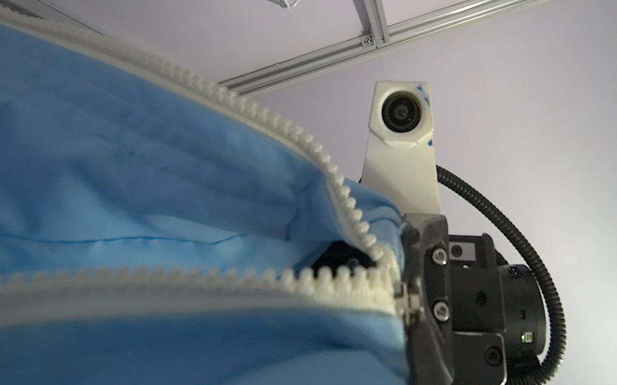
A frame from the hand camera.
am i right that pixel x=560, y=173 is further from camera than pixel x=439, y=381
yes
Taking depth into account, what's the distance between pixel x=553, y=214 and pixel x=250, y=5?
~0.659 m
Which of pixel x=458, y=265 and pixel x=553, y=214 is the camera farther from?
pixel x=553, y=214
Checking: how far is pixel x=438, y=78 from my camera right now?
~0.695 m
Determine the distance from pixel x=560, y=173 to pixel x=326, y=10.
~0.541 m
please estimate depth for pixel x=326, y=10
~0.620 m
